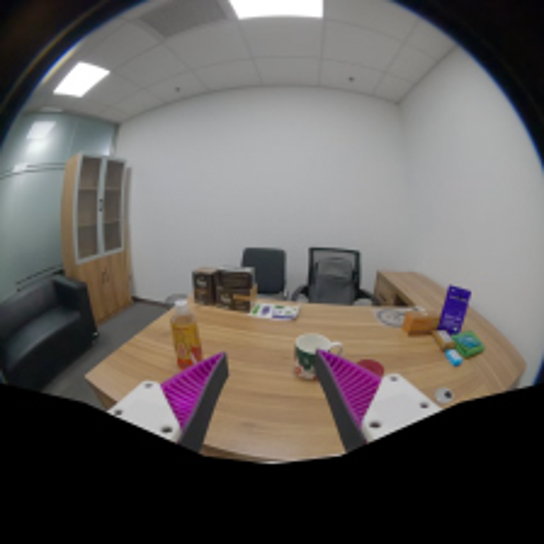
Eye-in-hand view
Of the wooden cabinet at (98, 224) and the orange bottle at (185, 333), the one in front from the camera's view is the orange bottle.
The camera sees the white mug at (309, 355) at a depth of 0.454 m.
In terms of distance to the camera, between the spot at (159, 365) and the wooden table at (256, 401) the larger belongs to the spot at (159, 365).
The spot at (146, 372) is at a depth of 0.433 m.
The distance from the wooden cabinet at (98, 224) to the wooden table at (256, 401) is 2.211 m.
